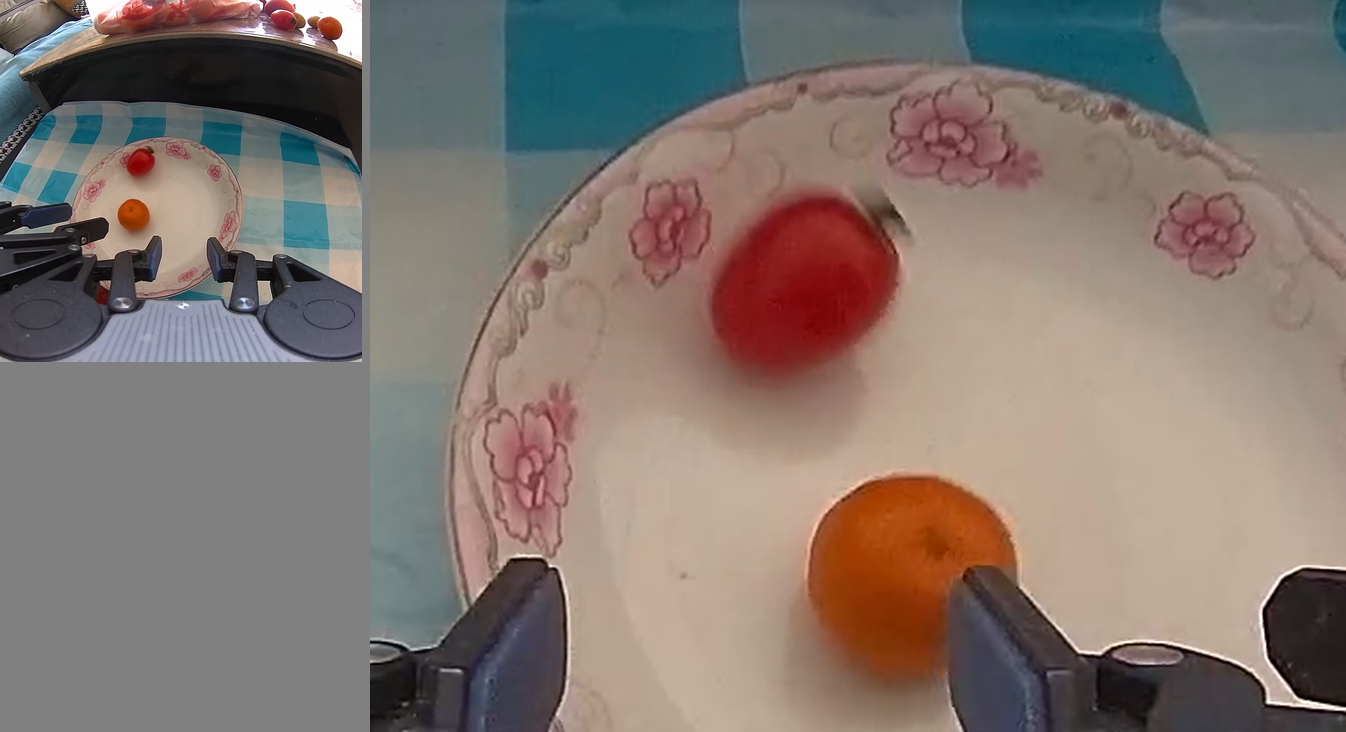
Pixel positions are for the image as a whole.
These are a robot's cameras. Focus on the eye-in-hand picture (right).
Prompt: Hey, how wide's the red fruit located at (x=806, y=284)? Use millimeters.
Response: 34 mm

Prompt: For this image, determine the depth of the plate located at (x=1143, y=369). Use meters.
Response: 0.259 m

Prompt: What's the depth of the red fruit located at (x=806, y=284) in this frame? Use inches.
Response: 9.4 in

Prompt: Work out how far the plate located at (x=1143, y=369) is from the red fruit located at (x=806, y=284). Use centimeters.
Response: 7.3 cm

